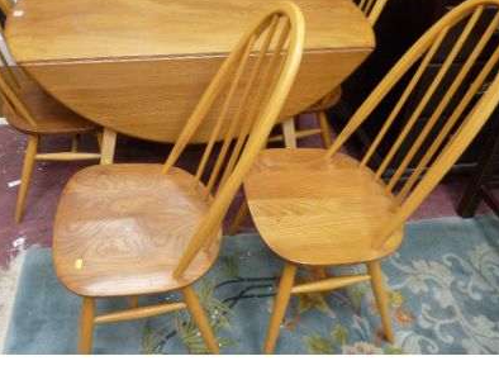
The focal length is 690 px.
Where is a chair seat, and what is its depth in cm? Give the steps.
Pixel: (128, 231)
Opposite edges: (53, 246), (207, 212)
Span in pixels = √((207 − 53)² + (246 − 212)²) = 158 px
Real span ≈ 35.4 cm
Depth = focal length × real span / span in pixels = 690 × 35.4 / 158 = 154.6 cm
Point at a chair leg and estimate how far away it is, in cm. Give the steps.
Pixel: (280, 307)
Opposite edges: (266, 354), (291, 264)
Span in pixels = √((291 − 266)² + (354 − 264)²) = 93 px
Real span ≈ 21.8 cm
Depth = focal length × real span / span in pixels = 690 × 21.8 / 93 = 161.7 cm
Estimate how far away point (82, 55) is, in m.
1.710
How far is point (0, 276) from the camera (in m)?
1.886
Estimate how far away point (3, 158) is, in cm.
230.0
